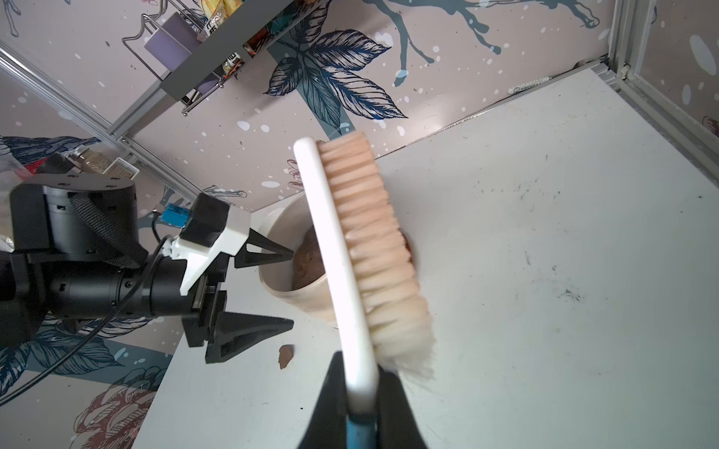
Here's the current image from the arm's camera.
(1) How far from the camera would you say the point at [79, 421] is in cm? Roughly is fine. Just the number.
Solution: 58
(2) How much depth separates the point at [300, 147] from the point at [614, 61] in cm? Roughly is fine. Just the number.
Solution: 41
(3) How far away does the point at [471, 97] sit from the point where this was shot in cm? Roughly is fine. Just the number.
Solution: 63
(4) What's the z-distance of the point at [385, 421] from the camera in cm? Roughly is fine. Just the number.
Solution: 6
(5) What's the depth of the point at [183, 357] in this frame in cm? Roughly is fine. Just the number.
Solution: 67
(6) Is the point at [315, 22] less than 30 centimetres away from where the picture was taken? Reply YES or NO.
Solution: NO
